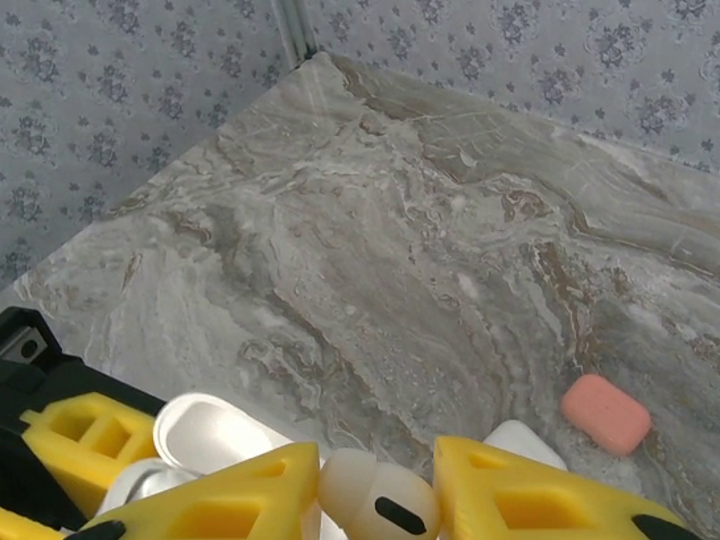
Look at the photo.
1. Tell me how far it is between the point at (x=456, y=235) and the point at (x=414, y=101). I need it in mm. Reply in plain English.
The actual distance between the point at (x=456, y=235) and the point at (x=414, y=101) is close to 246 mm.
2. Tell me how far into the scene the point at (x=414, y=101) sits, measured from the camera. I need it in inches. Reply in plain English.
From the viewpoint of this photo, the point at (x=414, y=101) is 26.9 in away.
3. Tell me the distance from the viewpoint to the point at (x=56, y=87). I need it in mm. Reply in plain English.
The z-distance from the camera to the point at (x=56, y=87) is 606 mm.
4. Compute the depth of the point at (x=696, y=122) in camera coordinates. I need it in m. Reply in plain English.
The distance from the camera to the point at (x=696, y=122) is 0.516 m.
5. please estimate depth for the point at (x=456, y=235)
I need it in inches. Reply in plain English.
The camera is separated from the point at (x=456, y=235) by 20.8 in.
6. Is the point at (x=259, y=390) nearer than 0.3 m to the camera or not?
no
